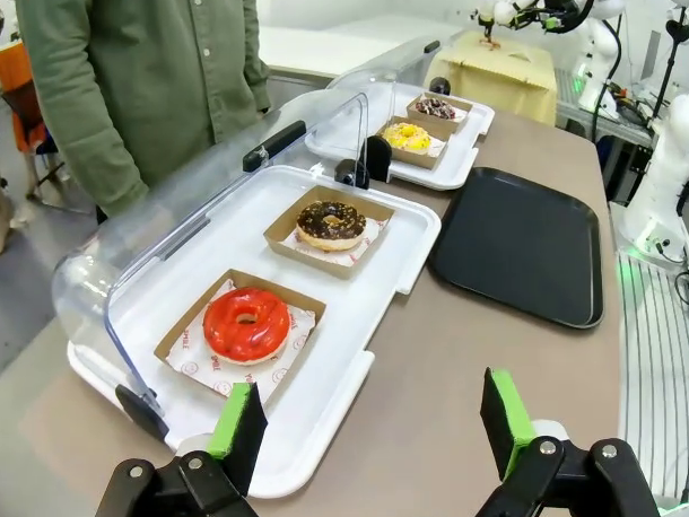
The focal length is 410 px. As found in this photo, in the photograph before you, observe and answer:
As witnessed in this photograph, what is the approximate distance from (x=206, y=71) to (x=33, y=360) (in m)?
1.552

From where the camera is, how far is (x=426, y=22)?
2209mm

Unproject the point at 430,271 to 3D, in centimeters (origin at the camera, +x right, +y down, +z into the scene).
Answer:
(11.6, 1.7, 54.1)

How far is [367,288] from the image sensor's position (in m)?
0.509

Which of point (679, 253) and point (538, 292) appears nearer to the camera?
point (538, 292)

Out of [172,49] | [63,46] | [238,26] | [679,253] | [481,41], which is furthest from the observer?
[481,41]

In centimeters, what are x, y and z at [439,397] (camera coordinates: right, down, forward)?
(9.9, 14.4, 40.0)

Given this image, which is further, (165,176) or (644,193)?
(644,193)

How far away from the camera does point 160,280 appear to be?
1.625 feet

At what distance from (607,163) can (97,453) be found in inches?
90.82

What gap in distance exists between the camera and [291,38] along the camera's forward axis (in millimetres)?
1527

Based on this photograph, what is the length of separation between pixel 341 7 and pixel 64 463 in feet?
7.594

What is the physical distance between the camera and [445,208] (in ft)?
2.153

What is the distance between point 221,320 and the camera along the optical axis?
0.417 m

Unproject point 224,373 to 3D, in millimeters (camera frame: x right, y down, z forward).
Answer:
(-125, 119, 403)

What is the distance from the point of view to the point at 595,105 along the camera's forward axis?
4.405ft

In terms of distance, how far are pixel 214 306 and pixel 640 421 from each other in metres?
0.666

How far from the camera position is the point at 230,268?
0.481 m

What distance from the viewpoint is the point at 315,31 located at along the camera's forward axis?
1820 mm

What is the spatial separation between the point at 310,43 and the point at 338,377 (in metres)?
1.443

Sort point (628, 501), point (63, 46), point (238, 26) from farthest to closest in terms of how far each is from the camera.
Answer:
point (238, 26), point (63, 46), point (628, 501)

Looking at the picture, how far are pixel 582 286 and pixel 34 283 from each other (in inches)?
86.88
